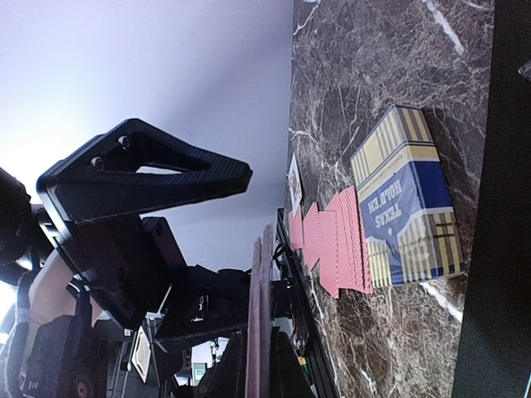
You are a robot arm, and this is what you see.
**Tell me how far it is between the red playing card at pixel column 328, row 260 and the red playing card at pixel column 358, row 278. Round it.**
3 inches

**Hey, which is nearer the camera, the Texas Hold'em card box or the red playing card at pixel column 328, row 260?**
the Texas Hold'em card box

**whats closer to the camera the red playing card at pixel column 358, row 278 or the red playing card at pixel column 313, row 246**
the red playing card at pixel column 358, row 278

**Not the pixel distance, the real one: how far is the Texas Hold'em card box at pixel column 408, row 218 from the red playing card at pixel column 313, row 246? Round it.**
9 inches

